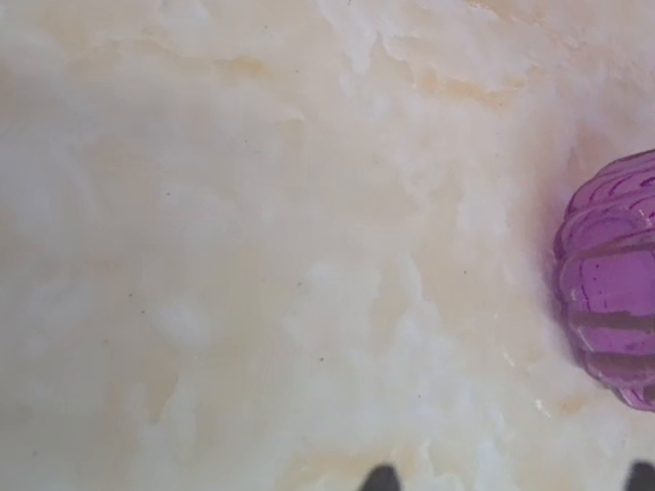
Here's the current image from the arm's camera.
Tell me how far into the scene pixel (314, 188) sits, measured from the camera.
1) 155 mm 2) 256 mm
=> 2
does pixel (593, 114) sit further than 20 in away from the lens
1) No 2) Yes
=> 1
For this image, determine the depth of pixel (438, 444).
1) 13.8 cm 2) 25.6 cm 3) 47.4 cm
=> 2
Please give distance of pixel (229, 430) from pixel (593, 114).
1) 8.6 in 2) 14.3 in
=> 1
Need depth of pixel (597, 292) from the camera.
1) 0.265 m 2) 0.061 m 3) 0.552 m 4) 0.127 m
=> 1
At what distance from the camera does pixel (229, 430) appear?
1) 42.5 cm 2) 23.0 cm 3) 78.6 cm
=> 2
